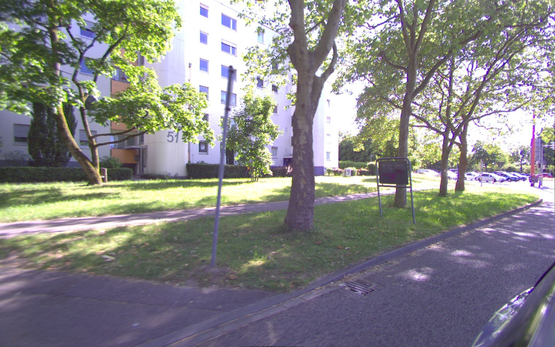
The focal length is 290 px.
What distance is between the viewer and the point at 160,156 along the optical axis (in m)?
22.6

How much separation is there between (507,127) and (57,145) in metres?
34.7

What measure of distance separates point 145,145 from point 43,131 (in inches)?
281

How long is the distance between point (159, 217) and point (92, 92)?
5.59 meters

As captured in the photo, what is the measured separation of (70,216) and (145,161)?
17.3m

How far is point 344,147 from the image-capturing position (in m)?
70.0

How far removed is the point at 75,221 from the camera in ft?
22.4

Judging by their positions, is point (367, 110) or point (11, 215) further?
point (367, 110)

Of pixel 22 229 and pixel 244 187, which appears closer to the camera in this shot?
pixel 22 229

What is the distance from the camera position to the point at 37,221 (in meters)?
6.64

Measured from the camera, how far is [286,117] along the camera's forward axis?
39.2 m

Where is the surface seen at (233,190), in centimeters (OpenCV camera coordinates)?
(-205, 101, 1462)

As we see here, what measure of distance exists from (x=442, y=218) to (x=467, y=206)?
3.40 metres

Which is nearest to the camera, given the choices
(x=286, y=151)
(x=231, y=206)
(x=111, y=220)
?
(x=111, y=220)

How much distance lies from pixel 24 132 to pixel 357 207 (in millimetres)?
22698

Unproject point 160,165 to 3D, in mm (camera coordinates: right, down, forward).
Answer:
(-8919, -337, 22604)

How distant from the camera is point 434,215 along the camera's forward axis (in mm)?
8512

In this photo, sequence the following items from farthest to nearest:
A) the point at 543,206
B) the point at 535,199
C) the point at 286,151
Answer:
the point at 286,151 > the point at 535,199 > the point at 543,206

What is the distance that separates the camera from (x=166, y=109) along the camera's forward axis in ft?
38.9

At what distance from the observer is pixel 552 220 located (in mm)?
9293

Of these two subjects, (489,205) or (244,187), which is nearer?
(489,205)

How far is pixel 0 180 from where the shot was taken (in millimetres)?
15437

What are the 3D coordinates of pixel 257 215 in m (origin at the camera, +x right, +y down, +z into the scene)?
(-0.46, 1.21, 7.97)
